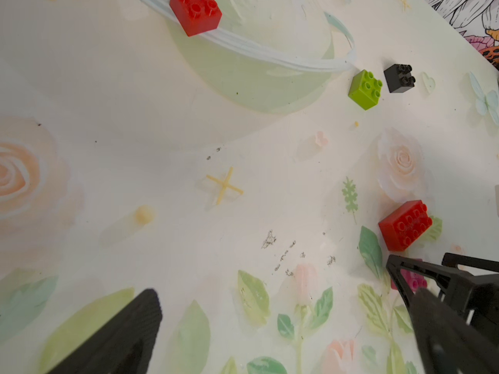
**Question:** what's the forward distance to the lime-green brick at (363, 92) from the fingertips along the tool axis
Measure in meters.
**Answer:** 0.248 m

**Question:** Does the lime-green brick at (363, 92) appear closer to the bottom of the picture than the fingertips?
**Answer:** no

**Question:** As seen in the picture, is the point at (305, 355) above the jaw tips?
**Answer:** no

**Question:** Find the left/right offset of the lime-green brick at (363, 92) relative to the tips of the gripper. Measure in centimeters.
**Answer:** 9.1 cm to the right

